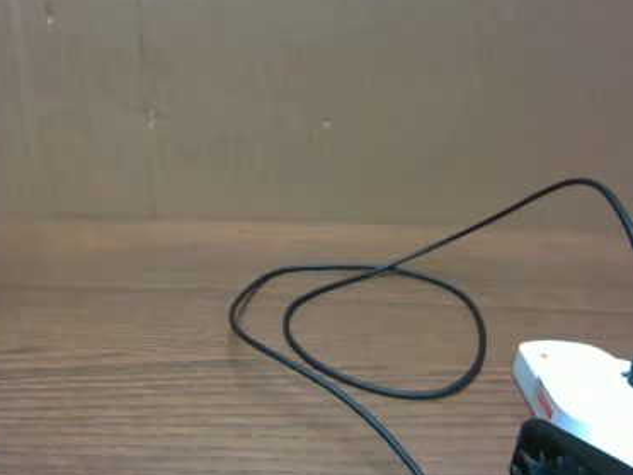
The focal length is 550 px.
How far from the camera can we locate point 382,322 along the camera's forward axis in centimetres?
45.2

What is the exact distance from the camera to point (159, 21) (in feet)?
1.787

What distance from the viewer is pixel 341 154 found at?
604 millimetres

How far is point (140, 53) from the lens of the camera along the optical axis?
55.7 centimetres

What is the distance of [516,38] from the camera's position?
0.559m

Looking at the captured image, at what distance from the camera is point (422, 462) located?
0.324 m

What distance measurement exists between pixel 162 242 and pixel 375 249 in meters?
0.221

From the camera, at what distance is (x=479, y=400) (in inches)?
14.72

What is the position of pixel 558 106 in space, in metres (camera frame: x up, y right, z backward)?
(0.131, 0.240, -0.587)

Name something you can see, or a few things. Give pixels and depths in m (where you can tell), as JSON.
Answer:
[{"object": "cable", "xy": [390, 322]}, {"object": "brown cardboard wall", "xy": [302, 77], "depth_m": 0.571}]

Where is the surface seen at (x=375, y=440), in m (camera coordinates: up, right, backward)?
(-0.122, 0.034, -0.338)

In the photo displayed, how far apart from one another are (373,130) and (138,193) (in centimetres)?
27.1

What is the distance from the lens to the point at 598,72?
573 mm

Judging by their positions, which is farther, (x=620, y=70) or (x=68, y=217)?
(x=68, y=217)

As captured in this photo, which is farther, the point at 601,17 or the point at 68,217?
the point at 68,217

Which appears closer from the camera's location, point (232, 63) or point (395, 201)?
point (232, 63)

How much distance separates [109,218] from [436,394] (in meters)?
0.426

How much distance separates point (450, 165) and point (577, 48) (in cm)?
15.8
